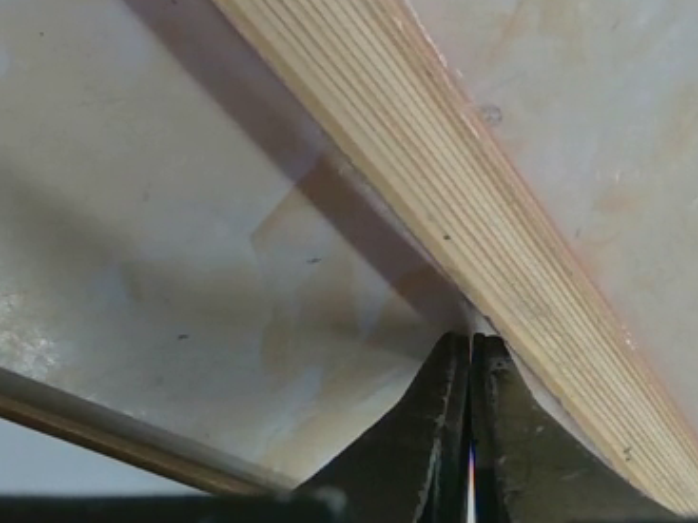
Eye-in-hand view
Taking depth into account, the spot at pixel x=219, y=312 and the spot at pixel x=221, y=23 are 2 inches apart.
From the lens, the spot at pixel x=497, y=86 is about 5 inches away.
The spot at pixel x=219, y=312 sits 5 inches from the camera.
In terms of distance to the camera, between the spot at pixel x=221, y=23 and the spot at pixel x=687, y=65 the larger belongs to the spot at pixel x=687, y=65.
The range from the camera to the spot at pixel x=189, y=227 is 5 inches.
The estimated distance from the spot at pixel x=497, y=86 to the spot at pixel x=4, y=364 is 3 inches.
